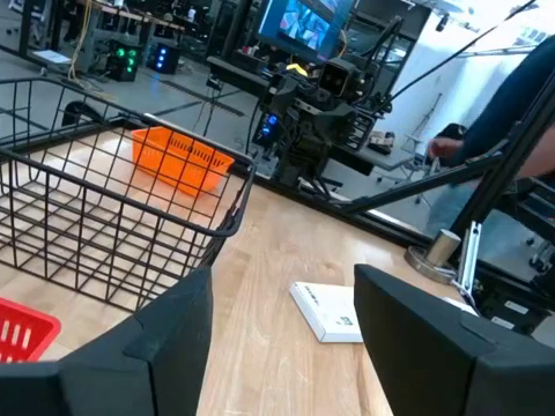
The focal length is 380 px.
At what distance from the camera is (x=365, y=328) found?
9.8 centimetres

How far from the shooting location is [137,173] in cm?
58.7

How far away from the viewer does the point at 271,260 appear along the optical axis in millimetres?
518

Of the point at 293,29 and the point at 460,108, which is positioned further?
the point at 460,108

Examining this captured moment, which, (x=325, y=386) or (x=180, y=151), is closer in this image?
(x=325, y=386)

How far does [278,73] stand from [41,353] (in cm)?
53.0

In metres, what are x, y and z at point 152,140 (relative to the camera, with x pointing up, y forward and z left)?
(0.118, 0.635, 0.219)

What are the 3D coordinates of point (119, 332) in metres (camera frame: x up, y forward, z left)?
(-0.022, 0.065, 0.029)

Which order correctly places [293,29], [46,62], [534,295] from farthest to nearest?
[46,62], [293,29], [534,295]

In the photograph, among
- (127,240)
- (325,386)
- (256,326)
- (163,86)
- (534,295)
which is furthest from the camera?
(163,86)

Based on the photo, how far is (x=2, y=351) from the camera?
22.0cm

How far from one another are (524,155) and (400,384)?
2.521 feet

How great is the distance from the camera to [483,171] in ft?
2.420

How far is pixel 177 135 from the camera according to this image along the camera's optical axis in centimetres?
66.8

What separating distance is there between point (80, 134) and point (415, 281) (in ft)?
2.057

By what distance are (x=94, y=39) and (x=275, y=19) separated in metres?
3.296

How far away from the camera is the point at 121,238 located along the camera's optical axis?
41.8 cm

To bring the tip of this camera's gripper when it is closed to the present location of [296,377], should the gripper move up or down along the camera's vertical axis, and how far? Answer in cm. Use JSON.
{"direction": "down", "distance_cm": 13.5}

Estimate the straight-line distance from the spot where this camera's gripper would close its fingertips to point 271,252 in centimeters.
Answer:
43.1

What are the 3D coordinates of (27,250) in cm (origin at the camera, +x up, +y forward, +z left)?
(-4.1, 33.8, 24.1)

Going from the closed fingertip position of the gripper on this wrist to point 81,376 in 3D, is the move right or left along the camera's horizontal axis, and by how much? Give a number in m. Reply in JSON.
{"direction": "left", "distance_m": 0.021}

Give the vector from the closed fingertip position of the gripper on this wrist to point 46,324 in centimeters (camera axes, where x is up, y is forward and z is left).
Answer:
(-5.1, 10.6, 14.2)

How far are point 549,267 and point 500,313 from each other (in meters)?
0.147

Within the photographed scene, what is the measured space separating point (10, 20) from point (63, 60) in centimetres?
130.1

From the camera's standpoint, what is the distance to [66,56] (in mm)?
3747

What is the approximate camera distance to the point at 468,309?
2.109 ft
